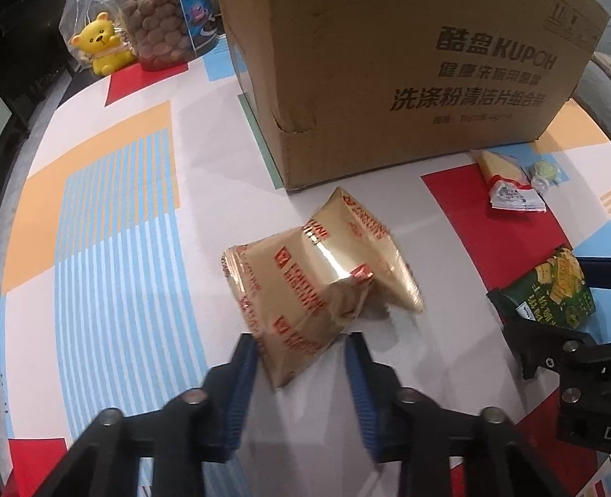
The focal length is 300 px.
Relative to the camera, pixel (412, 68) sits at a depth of 0.101 meters.
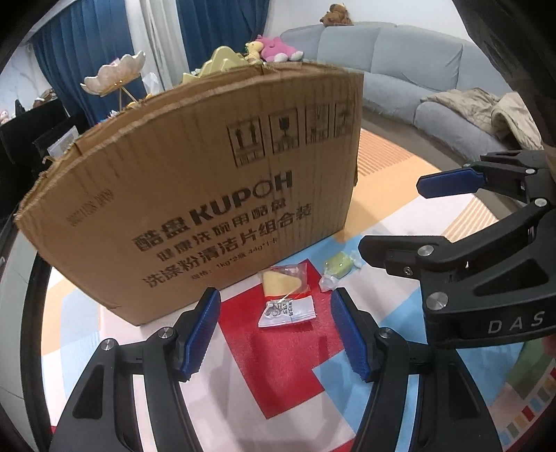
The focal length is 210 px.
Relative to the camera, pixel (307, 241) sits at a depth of 0.192 meters.
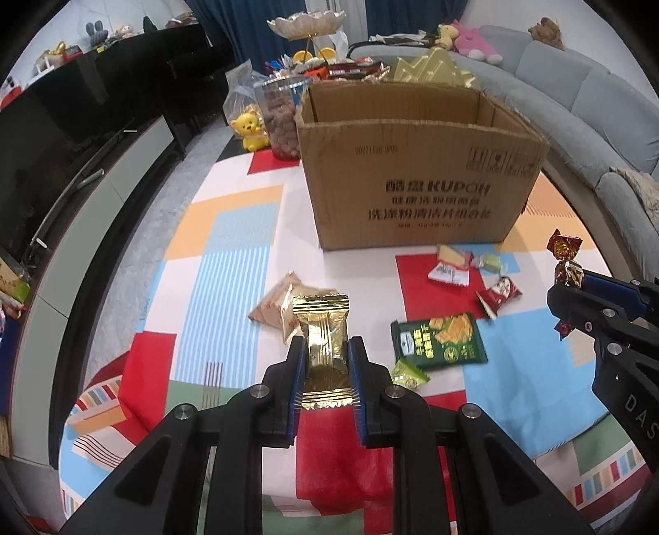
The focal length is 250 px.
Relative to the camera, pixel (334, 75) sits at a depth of 0.400 meters.
